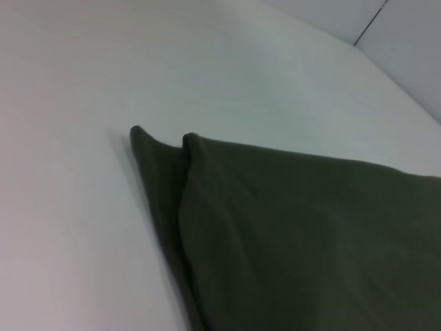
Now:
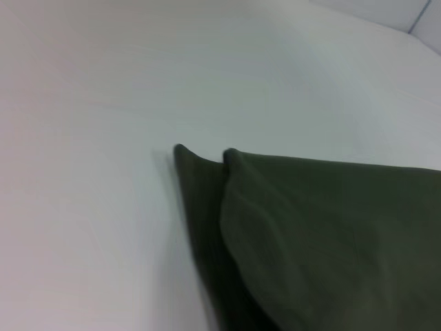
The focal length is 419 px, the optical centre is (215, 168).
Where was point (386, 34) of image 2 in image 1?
[336, 42]
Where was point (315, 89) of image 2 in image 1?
[263, 78]
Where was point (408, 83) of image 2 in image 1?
[351, 87]
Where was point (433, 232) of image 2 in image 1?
[358, 216]
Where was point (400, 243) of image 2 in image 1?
[327, 221]
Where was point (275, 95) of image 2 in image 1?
[224, 77]
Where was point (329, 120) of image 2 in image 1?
[273, 107]
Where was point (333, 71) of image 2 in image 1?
[283, 65]
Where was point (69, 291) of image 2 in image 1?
out of view
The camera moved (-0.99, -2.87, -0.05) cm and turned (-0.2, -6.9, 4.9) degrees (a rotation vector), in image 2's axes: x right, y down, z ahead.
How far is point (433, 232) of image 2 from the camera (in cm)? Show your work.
Match in image 1: (358, 216)
Lens distortion: small
With the camera's turn undone = (358, 216) rotated by (0.2, 6.9, -4.9) degrees = (421, 202)
Parallax in y = 202 - 232 = -30 px
Pixels from centre = 202 - 168 = 34 px
Depth = (focal length * move down - pixels from centre * move ahead) / parallax = (419 * (-2.87) - 34 * (-0.05)) / (-30) = (-1202.53 - (-1.7)) / (-30) = -1200.83 / (-30) = 40.0 cm
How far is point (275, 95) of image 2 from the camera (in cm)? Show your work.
Match in image 1: (224, 77)
Lens distortion: small
With the camera's turn undone = (224, 77) rotated by (0.2, 6.9, -4.9) degrees = (267, 72)
Parallax in y = 72 - 95 = -23 px
Pixels from centre = 72 - 168 = -96 px
Depth = (focal length * move down - pixels from centre * move ahead) / parallax = (419 * (-2.87) - (-96) * (-0.05)) / (-23) = (-1202.53 - 4.8) / (-23) = -1207.33 / (-23) = 52.5 cm
